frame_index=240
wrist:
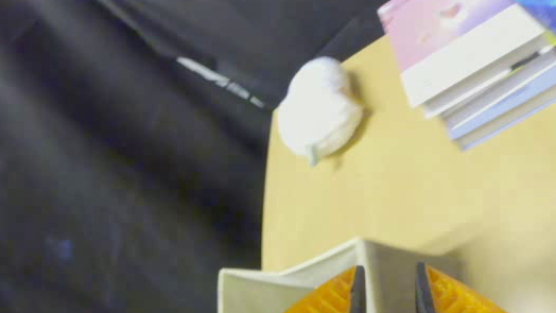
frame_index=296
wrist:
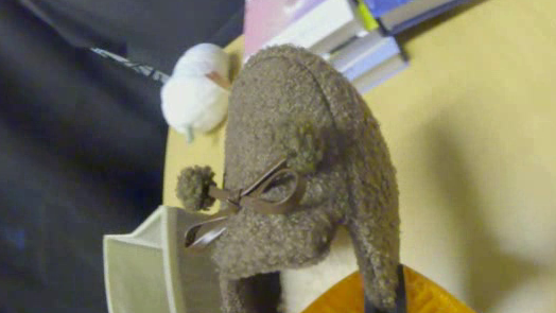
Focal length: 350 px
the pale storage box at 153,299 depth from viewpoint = 403 millimeters.
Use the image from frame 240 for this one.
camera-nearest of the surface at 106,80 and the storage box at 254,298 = The storage box at 254,298.
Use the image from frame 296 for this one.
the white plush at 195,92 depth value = 566 millimeters.
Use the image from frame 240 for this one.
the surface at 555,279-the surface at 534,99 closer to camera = The surface at 555,279.
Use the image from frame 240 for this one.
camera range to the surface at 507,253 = 275 millimeters.
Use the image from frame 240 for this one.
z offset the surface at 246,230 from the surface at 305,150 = 227 millimeters.
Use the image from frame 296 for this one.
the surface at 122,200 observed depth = 754 millimeters.
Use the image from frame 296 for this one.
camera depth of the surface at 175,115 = 584 millimeters.
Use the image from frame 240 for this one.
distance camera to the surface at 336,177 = 532 millimeters.
